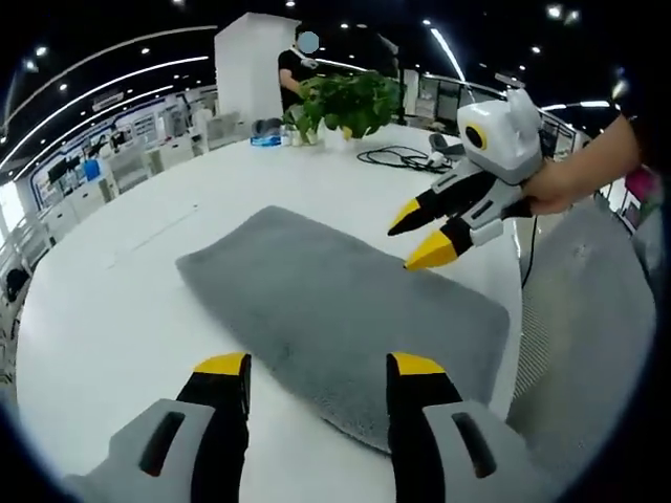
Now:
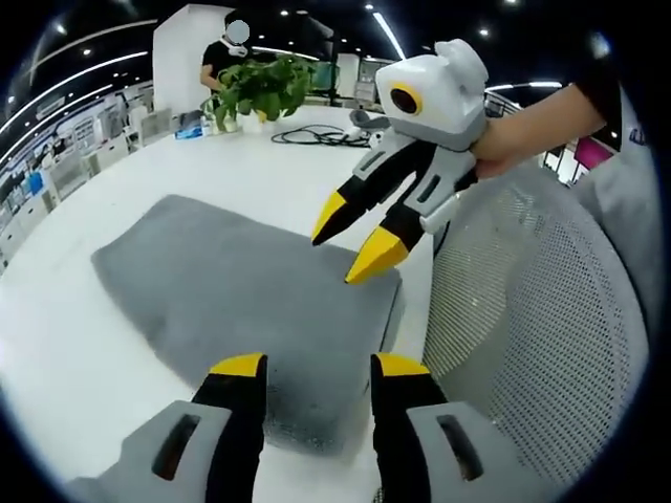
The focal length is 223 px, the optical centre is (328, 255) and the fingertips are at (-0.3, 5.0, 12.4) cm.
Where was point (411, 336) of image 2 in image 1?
[510, 361]
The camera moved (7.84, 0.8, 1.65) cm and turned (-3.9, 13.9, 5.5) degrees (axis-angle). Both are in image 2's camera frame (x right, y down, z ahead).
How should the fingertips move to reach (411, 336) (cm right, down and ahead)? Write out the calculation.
Same point in image 1: (510, 361)
Lens distortion: too large to triangulate
Estimated depth ~ 18.0 cm
Right of the camera ~ 7.4 cm
Down from the camera ~ 7.3 cm
Offset = (right, down, depth) - fingertips = (7.4, 7.3, 18.0) - (-0.3, 5.0, 12.4) = (7.7, 2.3, 5.6) cm
Between the fingers? no
